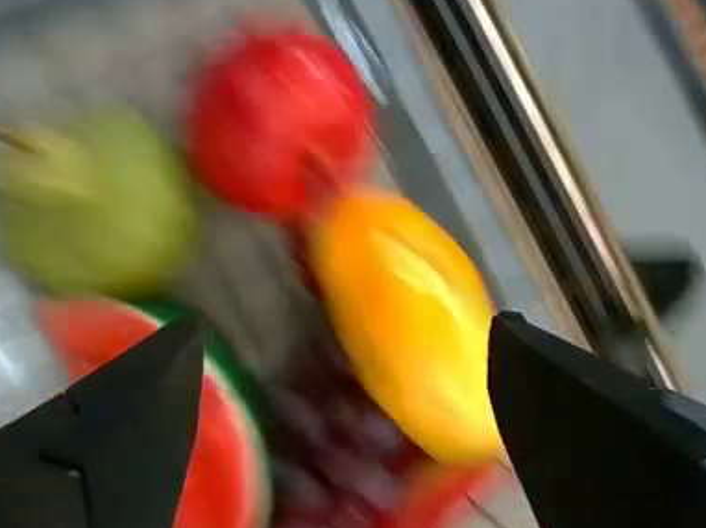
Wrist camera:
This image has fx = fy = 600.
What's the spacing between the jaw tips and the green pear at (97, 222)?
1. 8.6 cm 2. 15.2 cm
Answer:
2
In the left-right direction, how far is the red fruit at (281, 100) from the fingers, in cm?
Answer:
left 1.9 cm
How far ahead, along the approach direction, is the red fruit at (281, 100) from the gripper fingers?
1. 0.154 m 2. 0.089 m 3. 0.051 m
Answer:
1
